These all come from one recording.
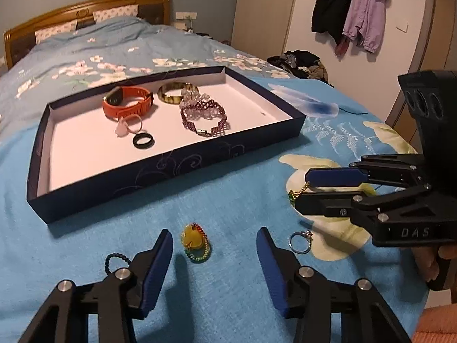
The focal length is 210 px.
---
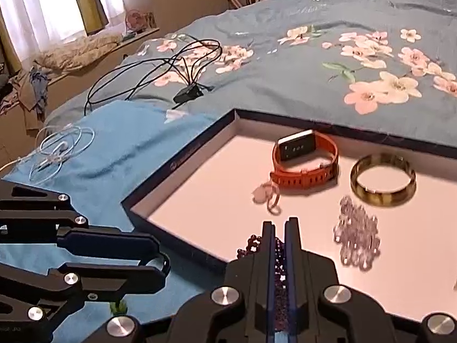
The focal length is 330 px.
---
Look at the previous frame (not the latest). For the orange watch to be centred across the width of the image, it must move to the right.
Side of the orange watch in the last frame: right.
